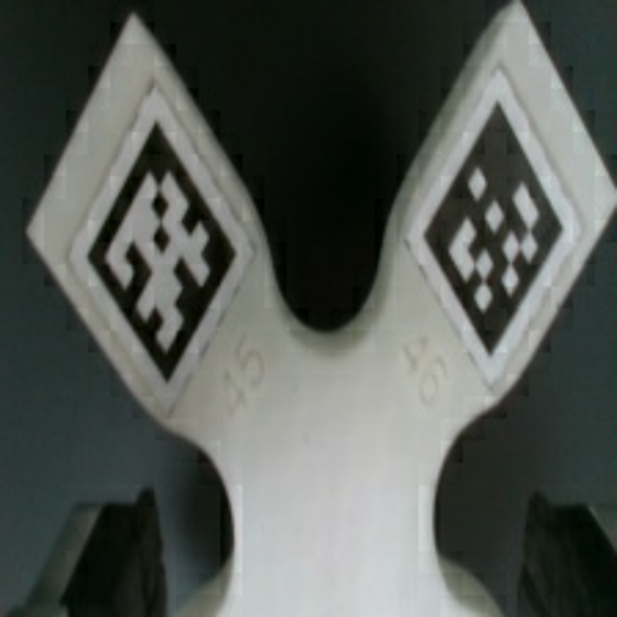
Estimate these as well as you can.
> What's the camera's distance to the spot at (130, 431)? Give it in metres. Leave out the unit.
0.13
> The spot at (61, 466) is how far from the camera? Give it in metres. Leave out the unit.
0.13
> how far away is the spot at (12, 210) from the camera in this shot
Give it in metres. Leave out the unit.
0.12
> depth from camera for the spot at (527, 395)
Give it in metres. Leave out the unit.
0.13
> Tell me the distance between the camera and the spot at (227, 136). Give it in metres. Leave out the unit.
0.12
> Which has more distance from the camera: the spot at (163, 444) or the spot at (114, 546)?
spot at (163, 444)
> How distant is the spot at (130, 431) from the spot at (12, 210)? Give it in metres. Leave out the unit.
0.05
> Between the spot at (227, 136) and the spot at (163, 444), what's the distance? Give it in metres. Leave out the unit.
0.05
